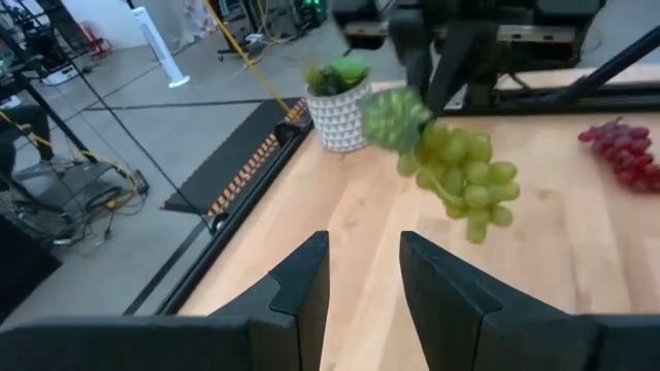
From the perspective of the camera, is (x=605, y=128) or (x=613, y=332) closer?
(x=613, y=332)

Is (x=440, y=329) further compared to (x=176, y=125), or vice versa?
(x=176, y=125)

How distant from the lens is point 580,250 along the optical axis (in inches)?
15.77

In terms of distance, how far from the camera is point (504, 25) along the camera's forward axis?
228 millimetres

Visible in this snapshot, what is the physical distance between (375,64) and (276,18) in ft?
7.42

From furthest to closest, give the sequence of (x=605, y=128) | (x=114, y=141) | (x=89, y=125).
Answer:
1. (x=89, y=125)
2. (x=114, y=141)
3. (x=605, y=128)

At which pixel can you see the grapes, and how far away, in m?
(470, 177), 0.252 m

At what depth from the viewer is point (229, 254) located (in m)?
0.55

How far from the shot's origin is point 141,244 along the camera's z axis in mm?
2063

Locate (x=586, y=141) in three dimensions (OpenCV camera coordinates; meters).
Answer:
(0.396, -0.073, 0.515)

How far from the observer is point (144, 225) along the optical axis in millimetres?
2217

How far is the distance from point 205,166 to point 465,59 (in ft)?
8.32

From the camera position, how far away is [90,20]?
205.78 inches

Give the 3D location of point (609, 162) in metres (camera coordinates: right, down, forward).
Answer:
(0.412, -0.039, 0.490)

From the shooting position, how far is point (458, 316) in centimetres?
6.5

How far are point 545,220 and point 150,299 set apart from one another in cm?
184.5

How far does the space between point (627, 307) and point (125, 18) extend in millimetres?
6625

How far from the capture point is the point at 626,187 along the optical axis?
45.1 centimetres
